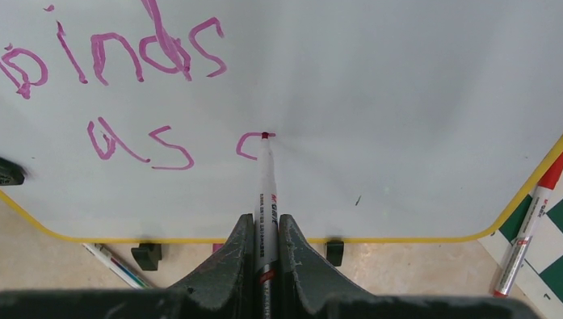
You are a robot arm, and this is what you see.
<question>Camera-to-point at 41,126 range? (in cm) Format: JSON</question>
<answer>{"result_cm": 18.8}</answer>
<question>Tell me the distance from the camera to the point at 272,9. (in cm) Format: JSON</question>
<answer>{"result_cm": 13.6}</answer>
<question>What distance is the point at 262,246 from the camera at? (in cm) Format: JSON</question>
<answer>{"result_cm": 10.2}</answer>
<question>Distance of the point at 41,126 relative to the point at 272,9? (in cm) Format: JSON</question>
<answer>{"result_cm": 14.3}</answer>
<question>does the point at 81,140 sit closer to the lens than the point at 324,286 does
Format: JSON</question>
<answer>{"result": false}</answer>
<question>In this picture, how far from the camera is the point at 184,111? (in cm) Format: JSON</question>
<answer>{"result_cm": 17.6}</answer>
<question>Depth estimate for the point at 436,49, please. (in cm) Format: JSON</question>
<answer>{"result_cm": 14.6}</answer>
